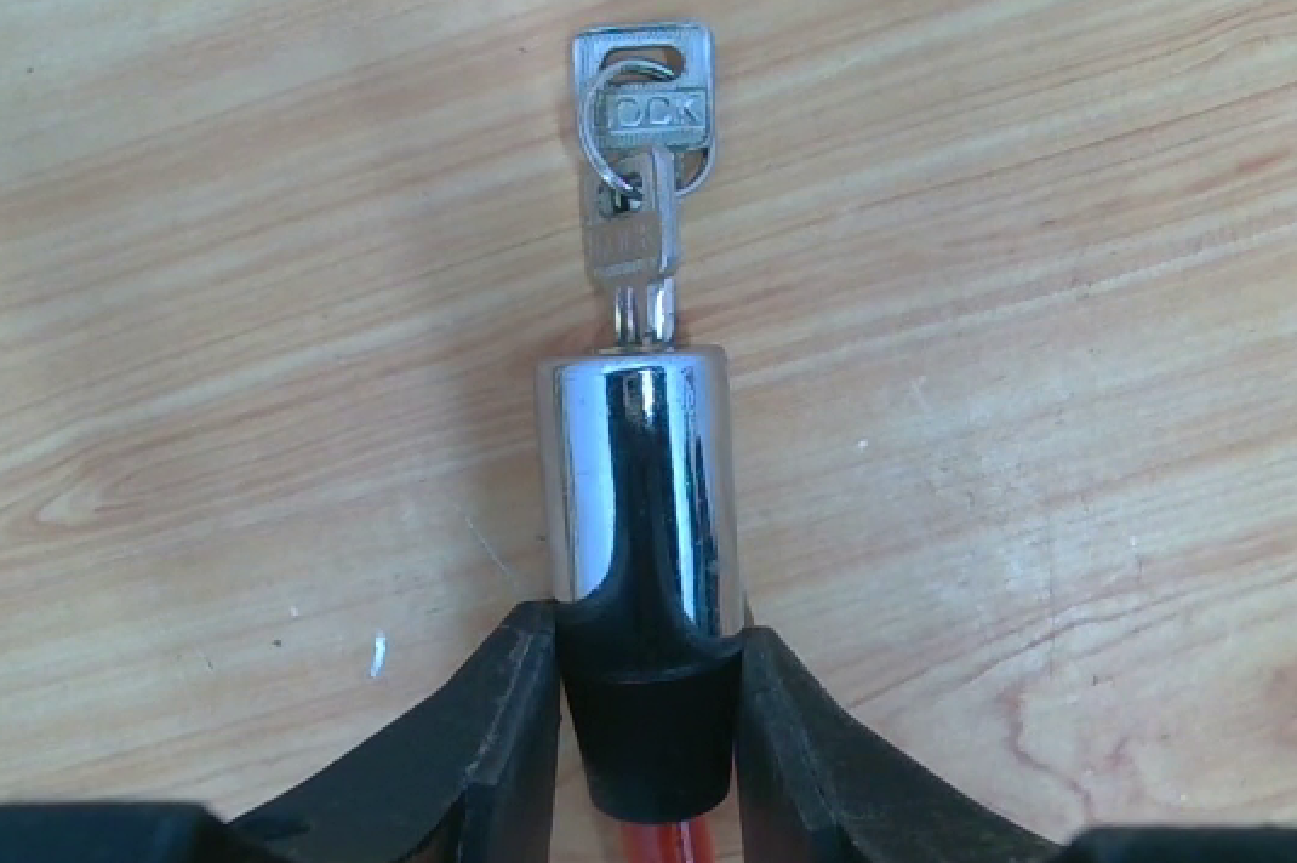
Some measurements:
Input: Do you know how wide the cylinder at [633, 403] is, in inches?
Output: ~1 inch
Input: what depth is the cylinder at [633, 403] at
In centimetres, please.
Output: ~13 centimetres
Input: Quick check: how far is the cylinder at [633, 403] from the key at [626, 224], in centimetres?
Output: ~3 centimetres
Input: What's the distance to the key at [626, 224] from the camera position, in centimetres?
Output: ~14 centimetres
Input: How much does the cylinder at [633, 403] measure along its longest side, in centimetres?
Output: ~6 centimetres
